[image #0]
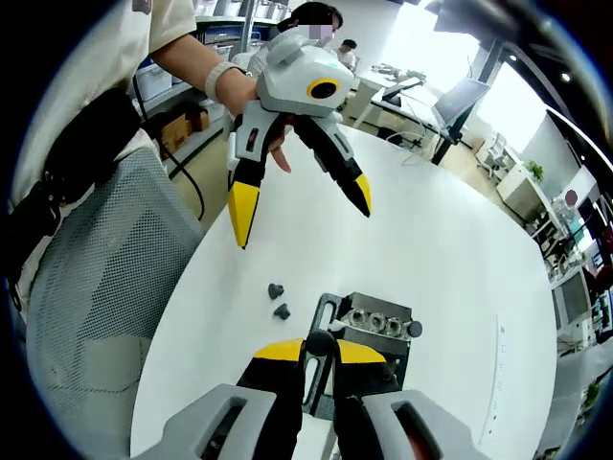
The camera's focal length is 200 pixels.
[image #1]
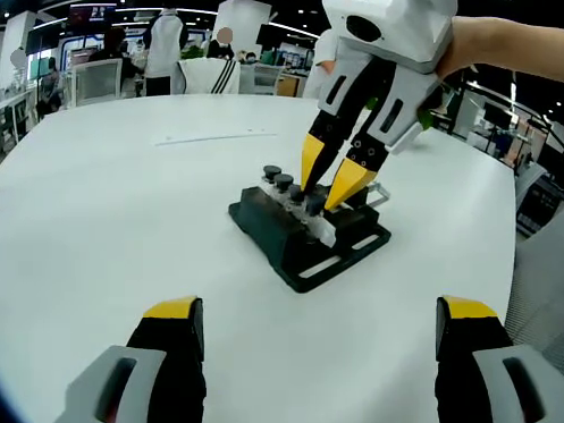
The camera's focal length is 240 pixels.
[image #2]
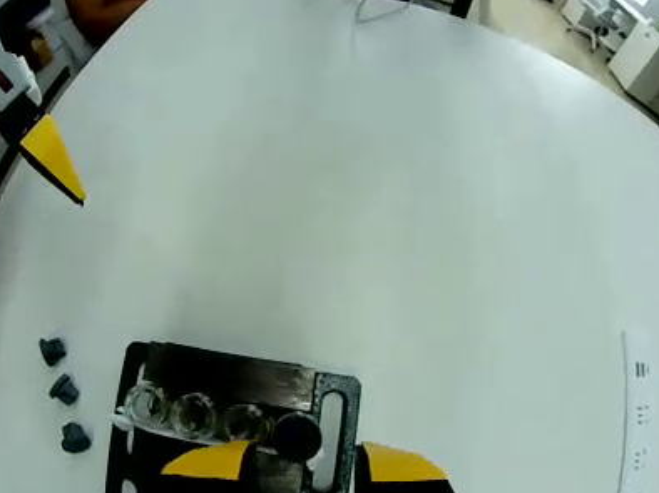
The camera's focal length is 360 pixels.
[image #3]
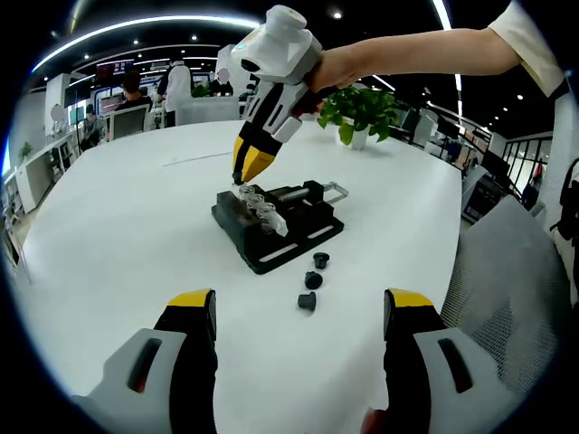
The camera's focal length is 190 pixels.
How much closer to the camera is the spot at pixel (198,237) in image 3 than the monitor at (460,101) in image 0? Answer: 20.4 cm
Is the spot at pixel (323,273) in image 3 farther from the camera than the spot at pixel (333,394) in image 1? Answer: yes
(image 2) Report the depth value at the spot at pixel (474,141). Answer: 29.6 cm
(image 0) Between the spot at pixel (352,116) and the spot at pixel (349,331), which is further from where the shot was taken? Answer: the spot at pixel (352,116)
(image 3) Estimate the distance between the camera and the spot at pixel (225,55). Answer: 313.7 cm
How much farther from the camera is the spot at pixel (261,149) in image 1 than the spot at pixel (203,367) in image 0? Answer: 30.6 cm
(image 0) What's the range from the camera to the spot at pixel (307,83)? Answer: 12.9 cm
